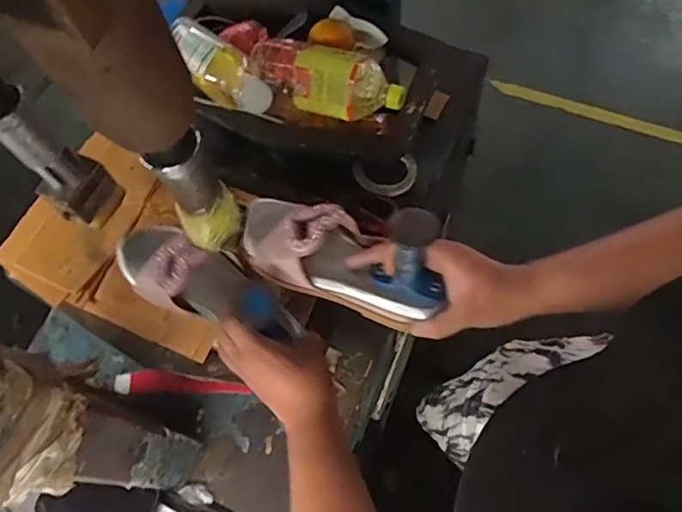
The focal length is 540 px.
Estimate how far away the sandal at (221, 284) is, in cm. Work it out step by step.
Edge pixels: (121, 241), (296, 339)
Actual size ≈ 22.3 cm
Apparent size = √((296 − 121)² + (339 − 241)²) = 201 px
Distance = focal length × actual size / apparent size = 540 × 22.3 / 201 = 59.9 cm
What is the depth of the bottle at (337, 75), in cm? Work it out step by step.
Edge pixels: (251, 66), (405, 95)
Actual size ≈ 21.6 cm
Apparent size = √((405 − 251)² + (95 − 66)²) = 157 px
Distance = focal length × actual size / apparent size = 540 × 21.6 / 157 = 74.3 cm
